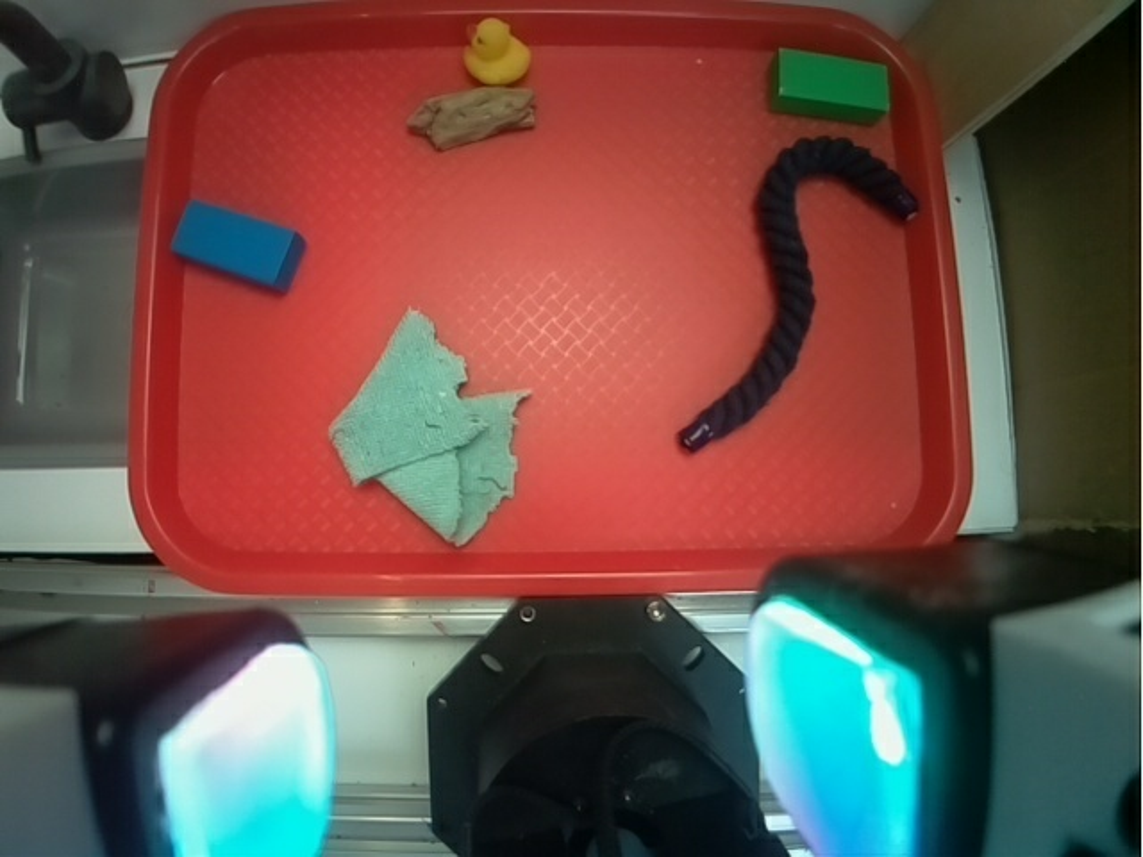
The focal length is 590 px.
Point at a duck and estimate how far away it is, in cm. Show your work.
Pixel: (497, 58)
Opposite edges: (471, 74), (515, 37)
Apparent span = √((515 − 471)² + (74 − 37)²) = 57 px
Actual span ≈ 2.9 cm
Depth = focal length × actual span ÷ apparent span = 590 × 2.9 ÷ 57 = 30.0 cm
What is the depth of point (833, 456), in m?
0.30
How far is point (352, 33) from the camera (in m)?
0.30
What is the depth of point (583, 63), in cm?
31.1
